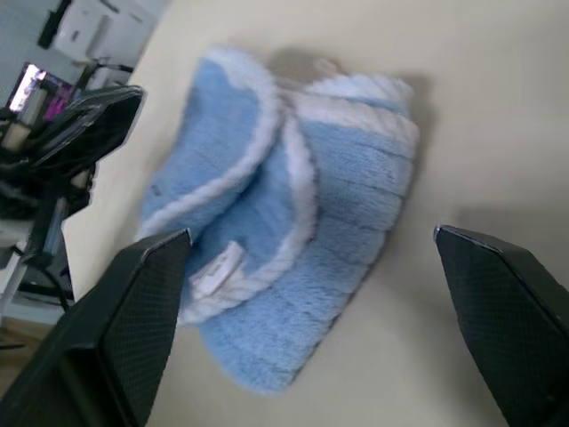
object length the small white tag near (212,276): 0.027 m
